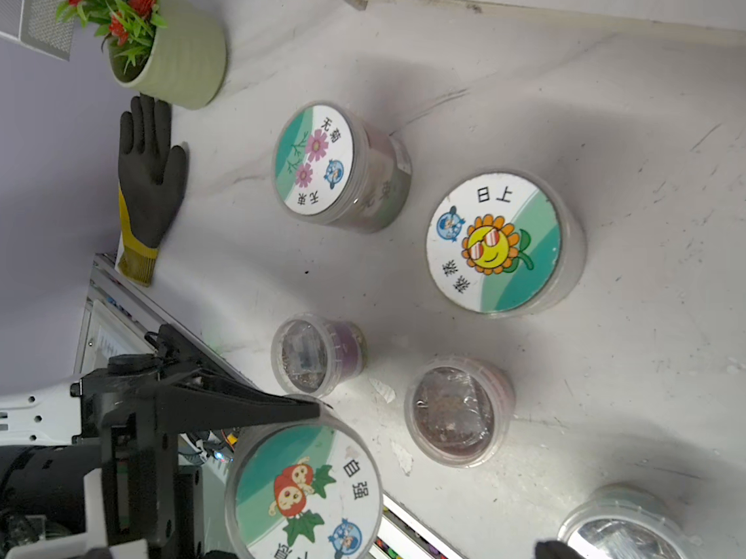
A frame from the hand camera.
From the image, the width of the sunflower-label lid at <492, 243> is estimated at 7.4 cm.
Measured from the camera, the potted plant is 43.3 cm away.
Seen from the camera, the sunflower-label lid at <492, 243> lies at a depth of 25.5 cm.
